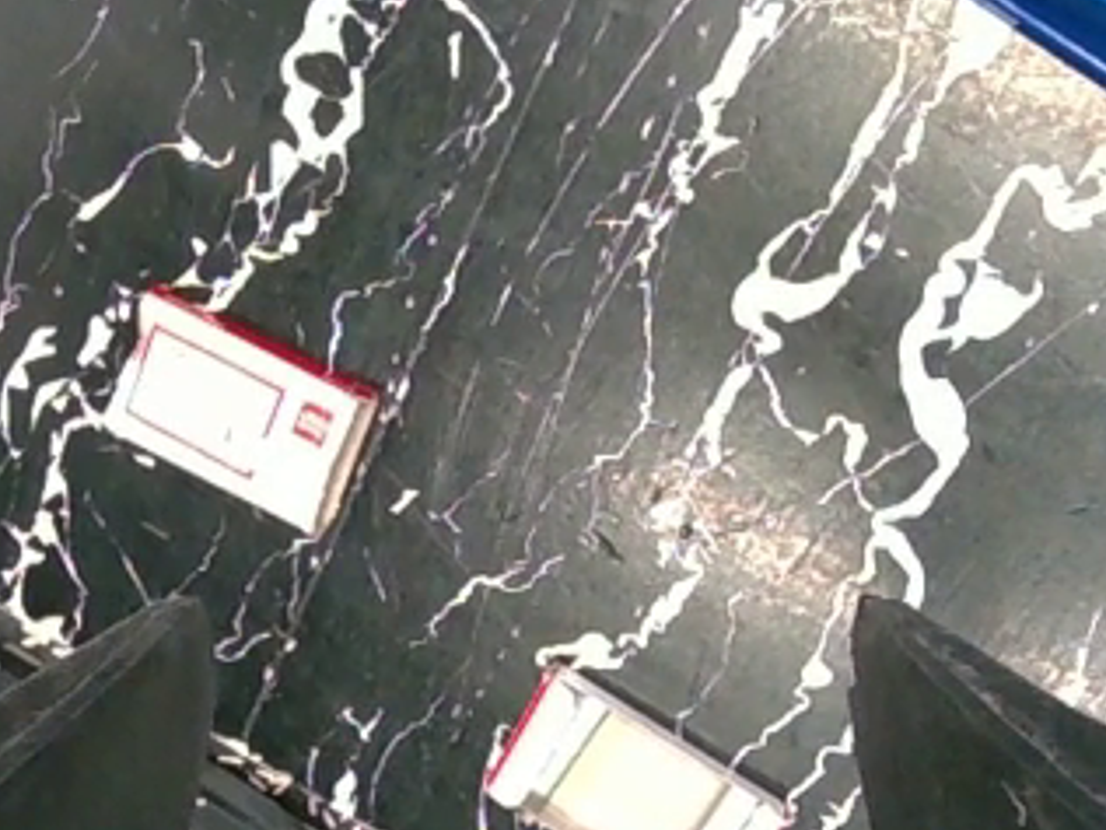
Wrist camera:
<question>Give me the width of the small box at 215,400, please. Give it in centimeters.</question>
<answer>About 4.0 centimeters.</answer>
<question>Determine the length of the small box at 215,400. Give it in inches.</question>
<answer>About 2.7 inches.</answer>
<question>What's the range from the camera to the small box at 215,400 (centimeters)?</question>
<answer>36.1 centimeters, roughly.</answer>
